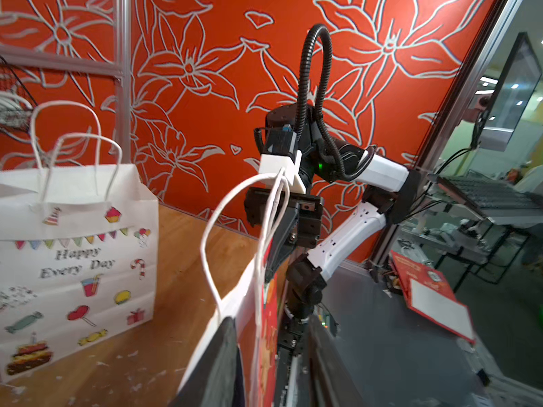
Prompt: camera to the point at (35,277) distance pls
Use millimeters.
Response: roughly 319 millimeters

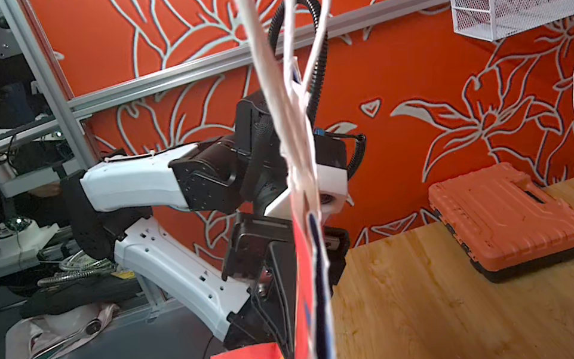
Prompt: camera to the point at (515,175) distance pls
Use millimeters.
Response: roughly 789 millimeters

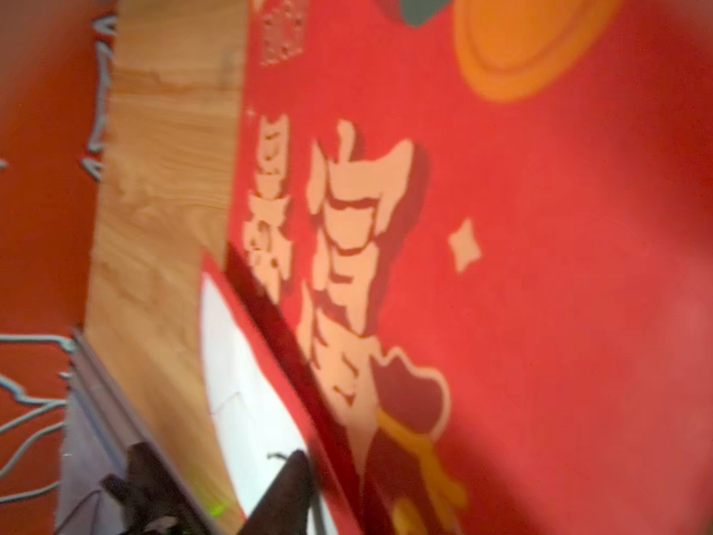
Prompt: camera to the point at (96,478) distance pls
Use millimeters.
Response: roughly 397 millimeters

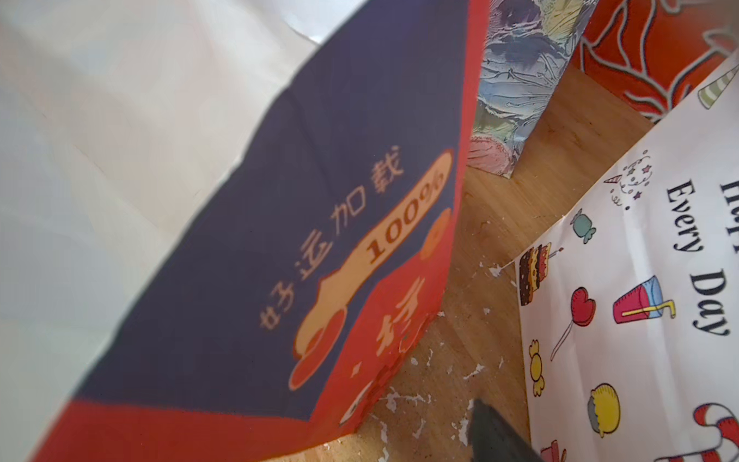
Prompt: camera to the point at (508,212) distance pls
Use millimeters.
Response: roughly 424 millimeters

